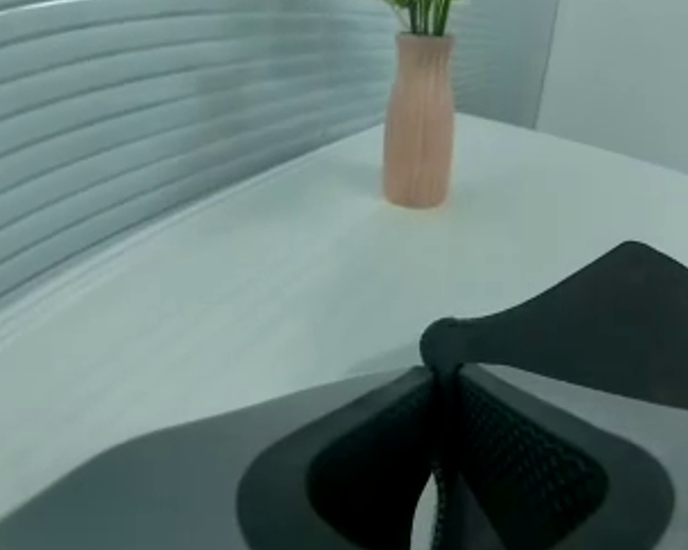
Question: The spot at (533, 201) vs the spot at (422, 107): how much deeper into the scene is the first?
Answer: ~2 inches

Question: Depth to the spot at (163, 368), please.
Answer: ~7 inches

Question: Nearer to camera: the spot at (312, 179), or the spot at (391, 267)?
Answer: the spot at (391, 267)

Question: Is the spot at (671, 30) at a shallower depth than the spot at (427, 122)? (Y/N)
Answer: N

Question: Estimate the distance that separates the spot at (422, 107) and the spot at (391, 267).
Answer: ~5 inches

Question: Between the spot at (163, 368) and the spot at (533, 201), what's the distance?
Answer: ~12 inches

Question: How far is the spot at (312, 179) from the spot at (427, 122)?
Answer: ~5 inches

